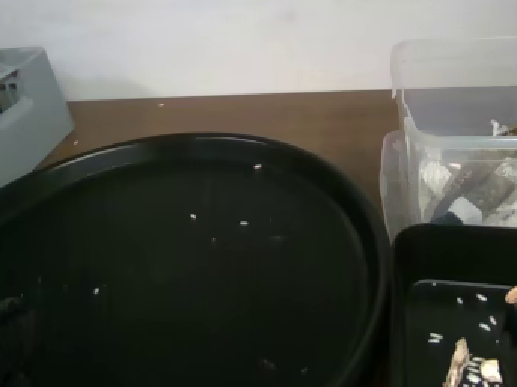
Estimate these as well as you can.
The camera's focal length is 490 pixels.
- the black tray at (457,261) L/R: Right.
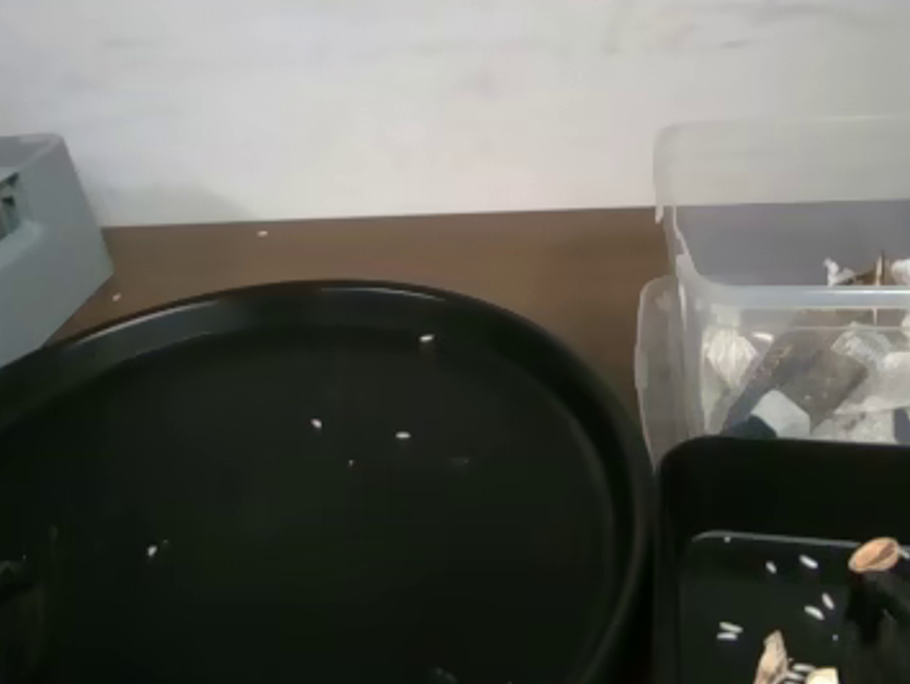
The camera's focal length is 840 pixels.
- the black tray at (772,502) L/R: Right.
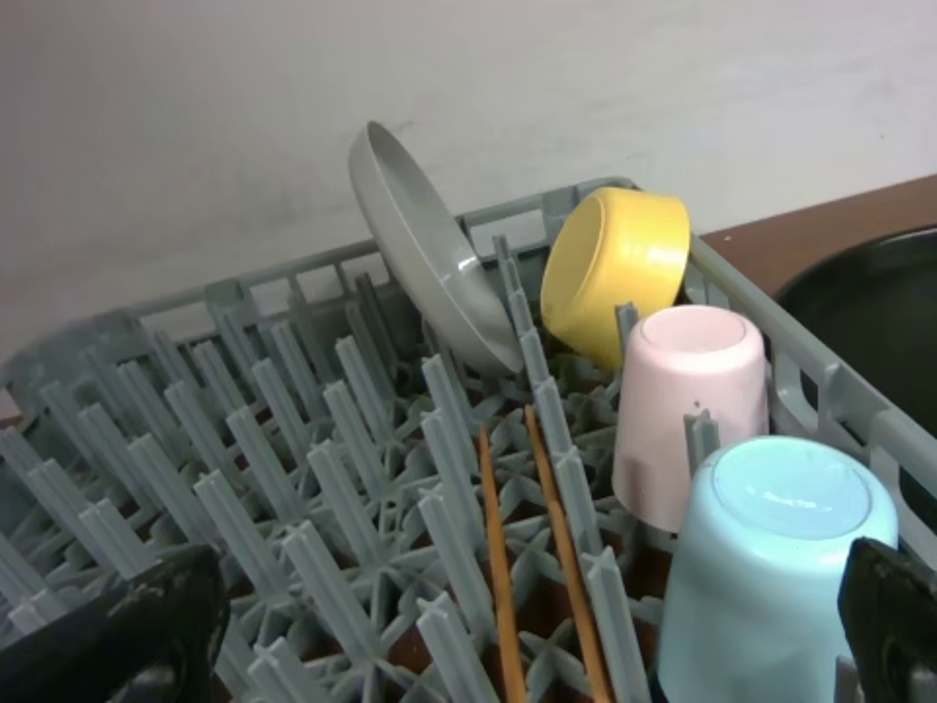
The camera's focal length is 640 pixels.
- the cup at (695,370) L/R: Right.
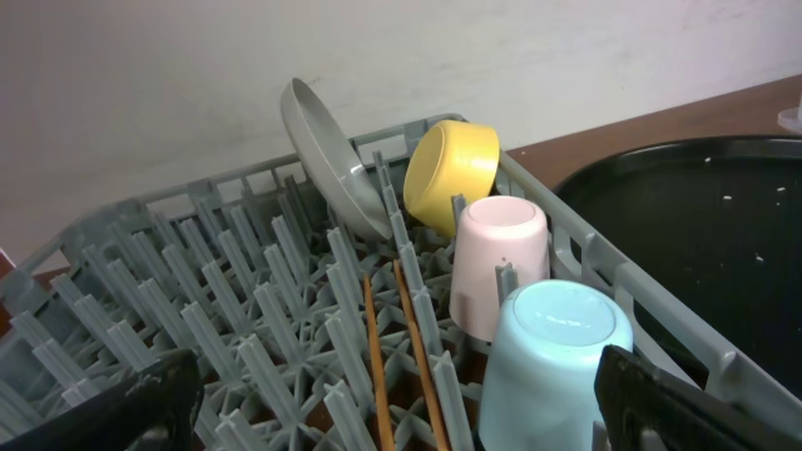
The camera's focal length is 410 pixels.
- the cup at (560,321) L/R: Right.
